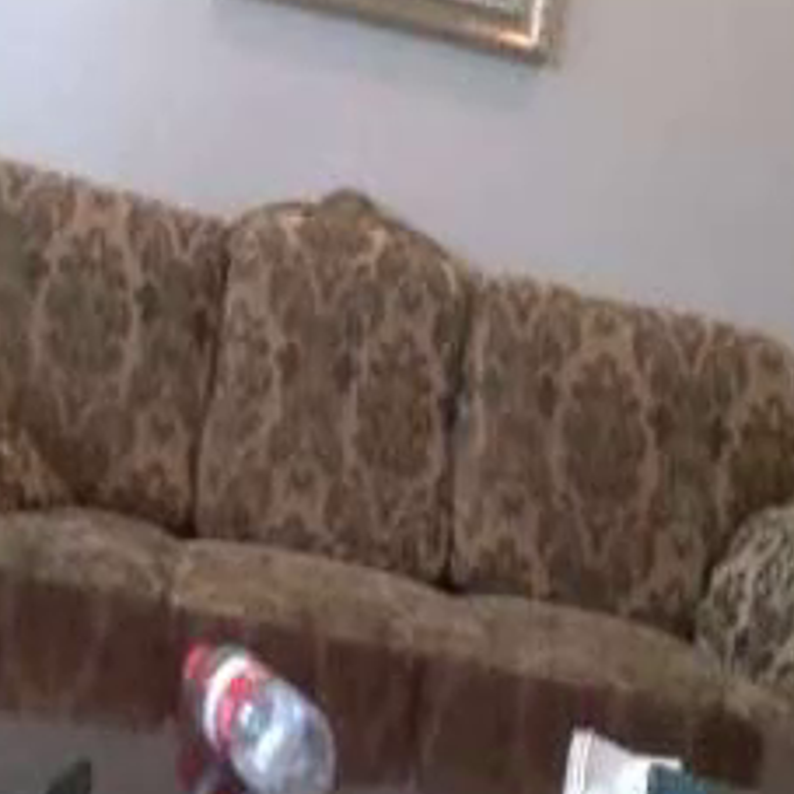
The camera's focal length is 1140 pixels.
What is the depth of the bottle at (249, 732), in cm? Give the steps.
Actual size: about 7.3 cm
Edge pixels: (224, 758), (291, 691)
Apparent size = sqrt((291 - 224)^2 + (758 - 691)^2) = 95 px
Depth = focal length * actual size / apparent size = 1140 * 7.3 / 95 = 87.6 cm
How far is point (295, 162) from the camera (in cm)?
267.9
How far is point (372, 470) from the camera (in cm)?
236.6
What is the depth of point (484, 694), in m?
1.27
